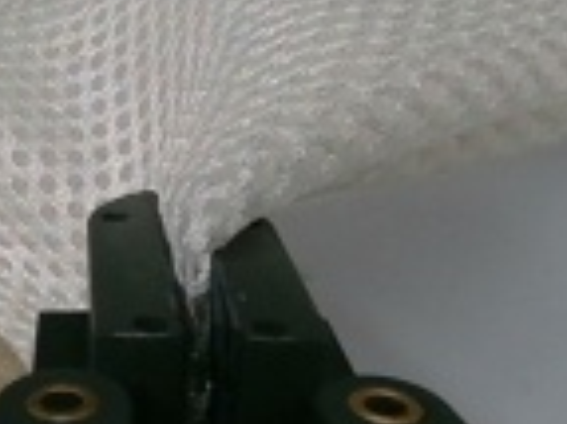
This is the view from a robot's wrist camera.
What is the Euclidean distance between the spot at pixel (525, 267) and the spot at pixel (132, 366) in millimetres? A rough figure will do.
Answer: Roughly 129 mm.
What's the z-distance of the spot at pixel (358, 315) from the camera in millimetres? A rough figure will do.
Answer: Roughly 188 mm.
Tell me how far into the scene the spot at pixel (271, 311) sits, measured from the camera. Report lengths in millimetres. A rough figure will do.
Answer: Roughly 84 mm.
